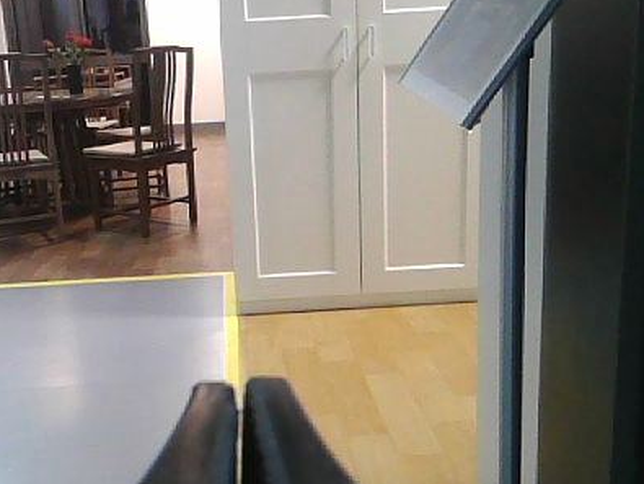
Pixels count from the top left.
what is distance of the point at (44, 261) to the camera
Estimated at 341.5 centimeters.
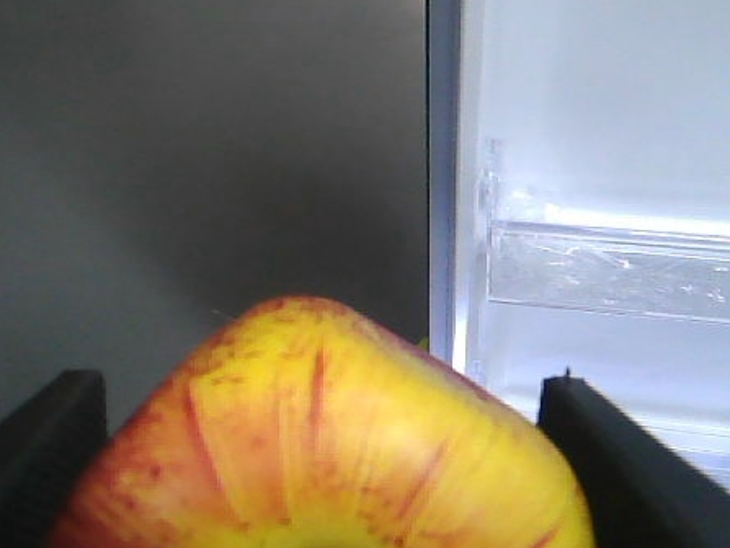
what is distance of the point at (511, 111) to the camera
Estimated at 52.8 centimeters.
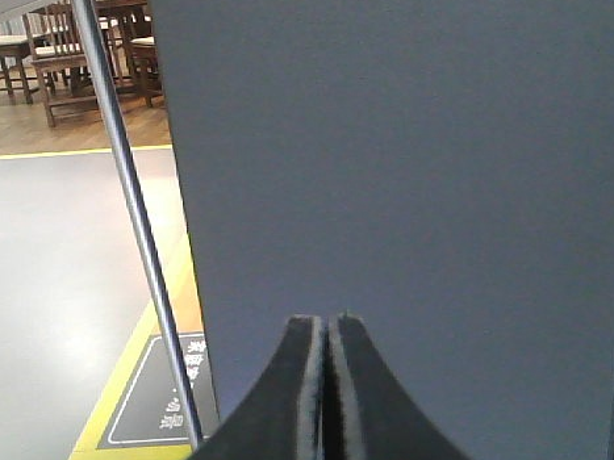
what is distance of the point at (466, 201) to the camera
Estimated at 54.4 centimeters.
